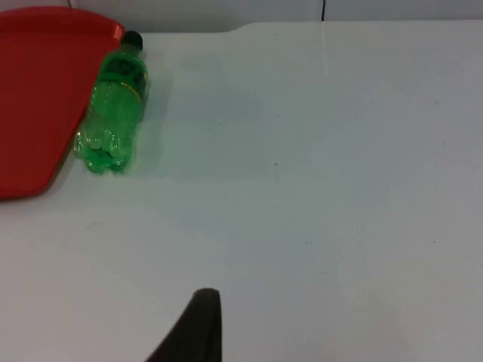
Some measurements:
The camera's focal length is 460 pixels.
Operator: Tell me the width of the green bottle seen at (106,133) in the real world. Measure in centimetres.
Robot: 6.0 cm
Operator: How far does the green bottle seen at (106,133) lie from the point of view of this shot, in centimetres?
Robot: 50.9 cm
